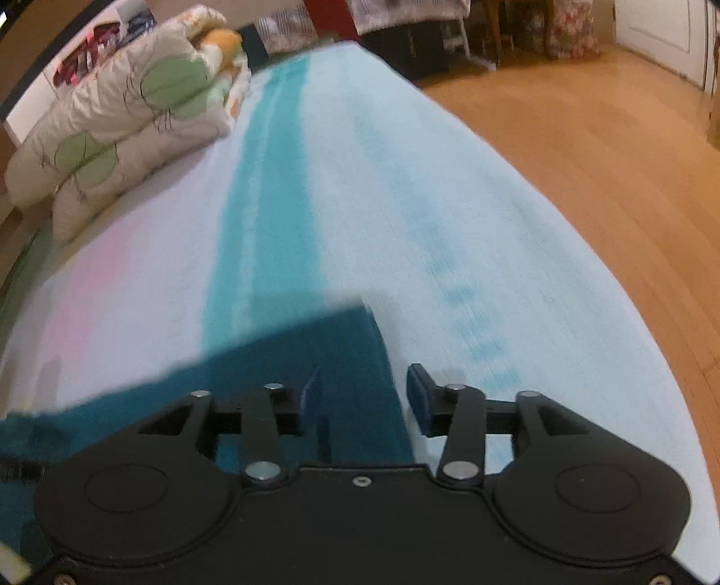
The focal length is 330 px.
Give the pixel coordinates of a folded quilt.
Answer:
[126, 122]

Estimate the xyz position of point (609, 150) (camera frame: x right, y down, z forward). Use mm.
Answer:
(675, -396, 670)

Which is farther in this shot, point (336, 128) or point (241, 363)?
point (336, 128)

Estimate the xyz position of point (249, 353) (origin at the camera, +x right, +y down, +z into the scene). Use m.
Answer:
(-0.065, 0.033, 0.194)

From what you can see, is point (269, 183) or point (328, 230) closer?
point (328, 230)

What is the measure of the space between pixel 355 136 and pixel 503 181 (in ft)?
0.63

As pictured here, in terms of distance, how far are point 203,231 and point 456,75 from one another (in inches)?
52.33

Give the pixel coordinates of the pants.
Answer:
(315, 360)

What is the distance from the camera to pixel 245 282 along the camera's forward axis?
0.864 ft

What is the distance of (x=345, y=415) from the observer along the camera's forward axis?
0.495ft

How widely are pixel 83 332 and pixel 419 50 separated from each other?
1440mm

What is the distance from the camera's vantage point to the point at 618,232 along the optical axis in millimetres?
533

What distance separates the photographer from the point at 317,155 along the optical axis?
0.36m

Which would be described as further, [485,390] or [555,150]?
[555,150]

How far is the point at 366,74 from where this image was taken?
0.52 metres

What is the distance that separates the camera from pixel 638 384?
0.12 meters

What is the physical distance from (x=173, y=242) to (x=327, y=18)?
0.82 meters

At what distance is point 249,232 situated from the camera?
30.7 centimetres

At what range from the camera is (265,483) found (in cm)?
5.3
